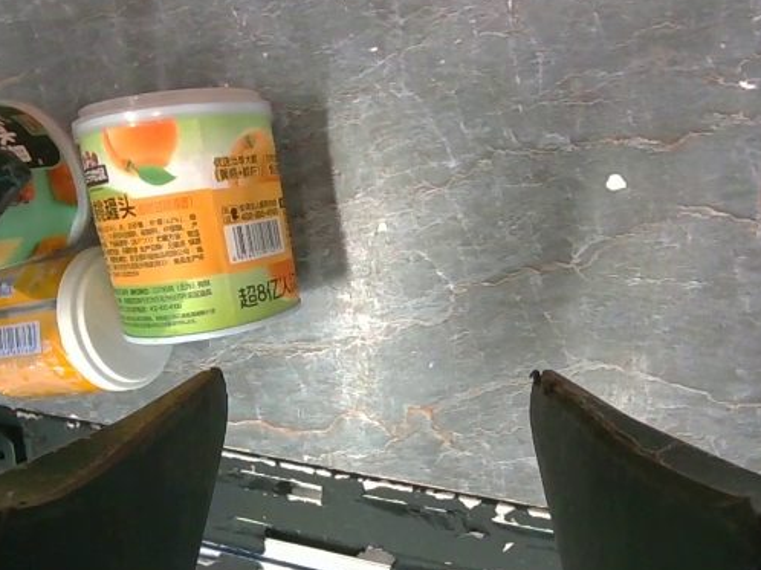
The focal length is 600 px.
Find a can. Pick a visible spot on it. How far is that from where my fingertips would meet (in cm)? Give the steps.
Where the fingertips would meet: at (375, 391), depth: about 14.9 cm
Can: at (181, 162), depth: about 20.6 cm
Ahead = object depth - fingertip depth = 20.6 - 14.9 = 5.7 cm
Right of the fingertips: about -6.8 cm
Down from the fingertips: about -7.3 cm
Distance = sqrt(ahead^2 + right^2 + down^2) = sqrt(5.7^2 + (-6.8)^2 + (-7.3)^2) = 11.5 cm
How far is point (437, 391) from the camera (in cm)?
27.7
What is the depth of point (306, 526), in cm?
31.5
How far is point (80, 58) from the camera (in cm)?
28.1
